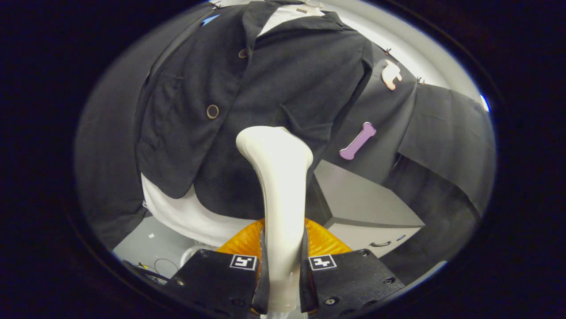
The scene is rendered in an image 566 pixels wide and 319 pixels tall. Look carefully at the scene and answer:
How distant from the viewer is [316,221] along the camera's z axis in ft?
0.710

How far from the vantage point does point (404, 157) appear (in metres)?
0.759

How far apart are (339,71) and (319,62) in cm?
4.2

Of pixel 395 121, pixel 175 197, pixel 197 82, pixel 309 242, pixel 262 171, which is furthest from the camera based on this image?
pixel 395 121

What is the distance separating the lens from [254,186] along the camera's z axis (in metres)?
0.215

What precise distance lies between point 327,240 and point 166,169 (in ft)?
0.824

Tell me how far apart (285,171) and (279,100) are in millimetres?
129

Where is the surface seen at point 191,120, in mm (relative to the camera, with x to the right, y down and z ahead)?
(-138, -68, 163)

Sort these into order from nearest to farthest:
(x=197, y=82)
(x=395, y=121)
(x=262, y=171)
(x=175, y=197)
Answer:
(x=262, y=171) → (x=197, y=82) → (x=175, y=197) → (x=395, y=121)

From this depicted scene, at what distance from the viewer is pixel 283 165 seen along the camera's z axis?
0.392 ft

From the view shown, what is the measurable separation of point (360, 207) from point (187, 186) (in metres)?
0.318

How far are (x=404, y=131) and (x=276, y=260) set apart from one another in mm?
1133

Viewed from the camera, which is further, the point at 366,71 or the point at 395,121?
the point at 395,121

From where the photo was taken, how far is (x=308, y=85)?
0.187 metres

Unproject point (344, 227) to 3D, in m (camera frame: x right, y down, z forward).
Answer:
(0.094, 0.124, 0.196)

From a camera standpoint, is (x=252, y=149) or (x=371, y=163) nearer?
(x=252, y=149)

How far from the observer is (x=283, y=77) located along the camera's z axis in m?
0.175

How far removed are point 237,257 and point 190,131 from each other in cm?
19.2

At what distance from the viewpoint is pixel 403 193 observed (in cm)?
67.6

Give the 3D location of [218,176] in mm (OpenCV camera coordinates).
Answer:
(-105, 26, 201)

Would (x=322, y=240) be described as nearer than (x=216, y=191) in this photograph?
Yes

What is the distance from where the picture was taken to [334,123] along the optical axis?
0.242 m

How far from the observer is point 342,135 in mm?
765
